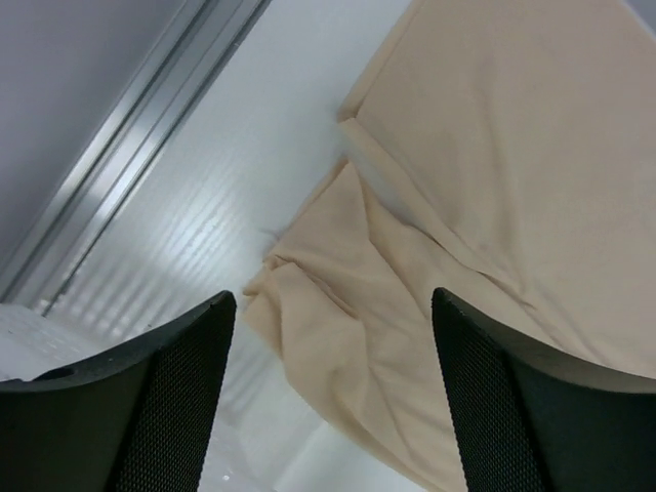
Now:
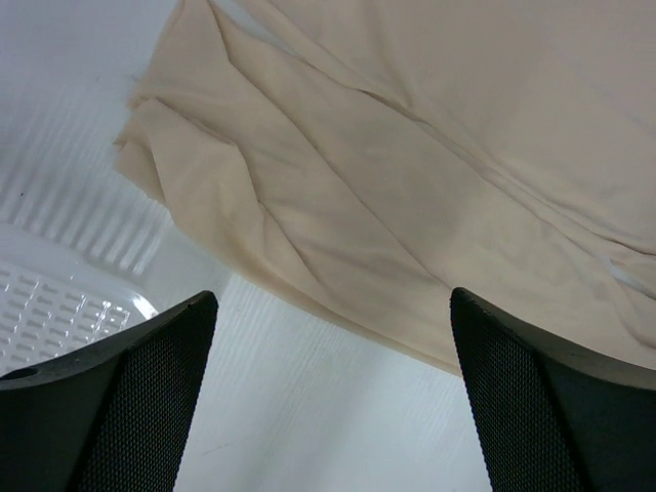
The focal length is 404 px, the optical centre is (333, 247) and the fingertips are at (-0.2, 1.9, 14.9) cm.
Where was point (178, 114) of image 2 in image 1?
[311, 279]
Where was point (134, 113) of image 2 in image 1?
[272, 272]
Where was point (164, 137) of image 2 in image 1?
[295, 299]
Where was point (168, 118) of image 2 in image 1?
[302, 282]
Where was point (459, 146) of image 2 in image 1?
[557, 331]
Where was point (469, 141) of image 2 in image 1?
[568, 328]
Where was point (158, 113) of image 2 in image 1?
[294, 276]
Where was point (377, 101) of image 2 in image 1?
[492, 283]
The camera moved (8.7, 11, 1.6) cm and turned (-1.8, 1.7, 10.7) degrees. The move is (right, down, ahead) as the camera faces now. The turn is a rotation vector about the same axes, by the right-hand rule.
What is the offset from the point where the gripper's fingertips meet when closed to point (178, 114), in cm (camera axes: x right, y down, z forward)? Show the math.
Same point in image 1: (311, 279)
Lens distortion: small
With the camera's turn undone = (311, 279) rotated by (1.8, -1.7, -10.7) degrees = (304, 271)
Parallax in y = 271 − 114 = 157 px
Pixels from centre = 271 − 247 = 24 px
Depth = (focal length × move down − pixels from centre × move ahead) / parallax = (404 × 11 − 24 × 1.6) / 157 = (4444 − 38.4) / 157 = 4405.6 / 157 = 28.1 cm
Right of the camera = (x − centre x) × depth / focal length = (178 − 333) × 28.1 / 404 = -10.8 cm
Down from the camera = (y − centre y) × depth / focal length = (114 − 247) × 28.1 / 404 = -9.3 cm
From the fingertips = (right, down, depth) − fingertips = (-10.8, -9.3, 28.1) − (-0.2, 1.9, 14.9) = (-10.6, -11.2, 13.2) cm
Between the fingers? no
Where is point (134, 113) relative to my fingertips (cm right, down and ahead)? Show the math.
Same point in image 1: (272, 272)
Lens distortion: small
With the camera's turn undone = (272, 272) rotated by (1.8, -1.7, -10.7) degrees = (264, 271)
Parallax in y = 271 − 113 = 158 px
Pixels from centre = 271 − 247 = 24 px
Depth = (focal length × move down − pixels from centre × move ahead) / parallax = (404 × 11 − 24 × 1.6) / 158 = (4444 − 38.4) / 158 = 4405.6 / 158 = 27.9 cm
Right of the camera ≈ -13.9 cm
Down from the camera ≈ -9.4 cm
From the fingertips = (right, down, depth) − fingertips = (-13.9, -9.4, 27.9) − (-0.2, 1.9, 14.9) = (-13.7, -11.3, 13.0) cm
Between the fingers? no
